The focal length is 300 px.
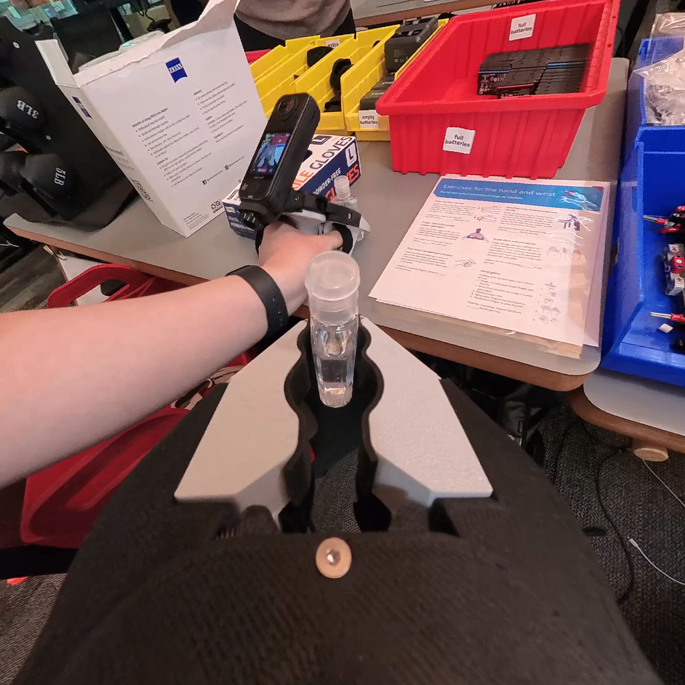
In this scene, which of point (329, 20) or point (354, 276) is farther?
point (329, 20)

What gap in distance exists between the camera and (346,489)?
95.9 cm

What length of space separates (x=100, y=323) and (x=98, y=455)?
190 mm

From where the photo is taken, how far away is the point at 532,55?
0.583 meters

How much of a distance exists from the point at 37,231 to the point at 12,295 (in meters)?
2.084

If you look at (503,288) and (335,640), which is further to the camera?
(503,288)

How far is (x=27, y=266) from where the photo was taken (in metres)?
2.249

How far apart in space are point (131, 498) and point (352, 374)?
92mm

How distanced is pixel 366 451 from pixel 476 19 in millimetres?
893

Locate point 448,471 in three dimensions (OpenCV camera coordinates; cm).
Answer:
(2.4, 2.9, 6.8)

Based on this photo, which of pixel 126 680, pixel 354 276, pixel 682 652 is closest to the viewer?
pixel 126 680

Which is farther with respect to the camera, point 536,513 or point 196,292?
point 196,292

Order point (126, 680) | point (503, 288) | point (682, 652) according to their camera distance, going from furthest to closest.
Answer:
point (682, 652), point (503, 288), point (126, 680)

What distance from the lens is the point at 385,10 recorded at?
1.551 metres

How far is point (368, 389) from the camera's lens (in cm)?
10.7

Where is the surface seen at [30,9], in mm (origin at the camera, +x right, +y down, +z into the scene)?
(-4439, -4713, 4341)

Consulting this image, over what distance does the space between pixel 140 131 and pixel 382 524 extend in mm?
903

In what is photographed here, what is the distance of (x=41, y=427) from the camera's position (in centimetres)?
17.9

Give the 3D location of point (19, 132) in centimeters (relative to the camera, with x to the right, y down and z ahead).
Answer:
(-60.2, -38.8, 56.4)

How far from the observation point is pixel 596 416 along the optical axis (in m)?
0.298

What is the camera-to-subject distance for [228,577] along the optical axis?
47mm

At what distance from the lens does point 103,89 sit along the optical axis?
378 millimetres

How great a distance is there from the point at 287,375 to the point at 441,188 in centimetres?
48.0
